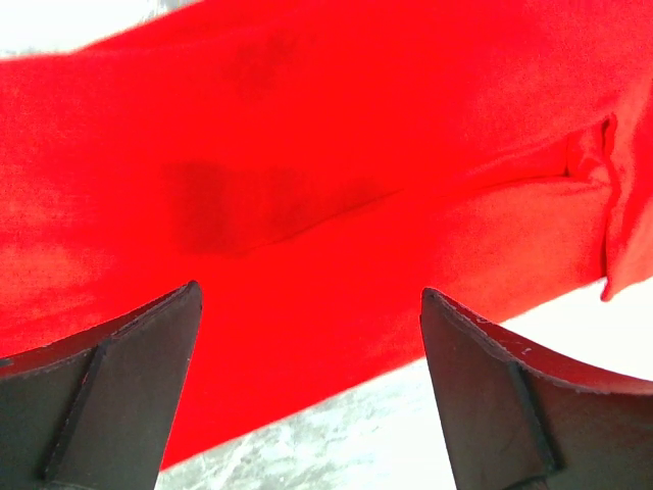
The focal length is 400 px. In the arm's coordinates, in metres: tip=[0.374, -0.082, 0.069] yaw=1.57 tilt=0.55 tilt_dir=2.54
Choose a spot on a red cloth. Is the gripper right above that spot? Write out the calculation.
Red cloth: pixel (316, 158)
Spot straight below the gripper: (279, 240)
Gap right in the picture ~ 0.018 m
Gap up in the picture ~ 0.039 m
Picture right, in the arm's axes = (cos(yaw), sin(yaw)) = (cos(1.57), sin(1.57)) = (0.001, 1.000)
Picture up, in the arm's axes = (-sin(yaw), cos(yaw)) = (-1.000, 0.001)
Move = gap right * picture right + gap up * picture up = 0.018 * (0.001, 1.000) + 0.039 * (-1.000, 0.001) = (-0.039, 0.018) m
Target = tip + move = (0.374, -0.082) + (-0.039, 0.018) = (0.335, -0.064) m
Length of the move = sqrt((-0.039)**2 + 0.018**2) = 0.043 m
Lined up (within 0.02 m)? 0.043 >= 0.02, so no
